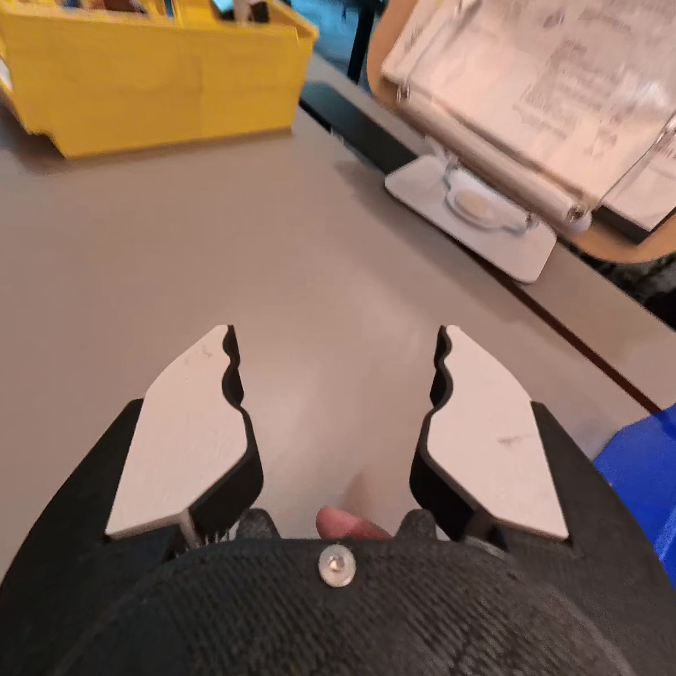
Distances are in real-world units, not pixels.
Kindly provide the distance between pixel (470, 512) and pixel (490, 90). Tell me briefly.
Estimated: 35 centimeters.

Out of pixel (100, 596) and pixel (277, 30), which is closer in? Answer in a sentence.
It looks like pixel (100, 596) is nearer.

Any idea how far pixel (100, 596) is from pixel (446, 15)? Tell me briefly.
~43 centimeters

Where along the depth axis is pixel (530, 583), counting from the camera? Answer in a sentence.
It's roughly 5 centimeters from the lens.

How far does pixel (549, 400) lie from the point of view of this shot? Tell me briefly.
Depth: 28 centimeters.

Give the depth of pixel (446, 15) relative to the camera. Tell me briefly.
29 centimeters, roughly.

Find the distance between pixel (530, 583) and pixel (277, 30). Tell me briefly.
Around 45 centimeters.

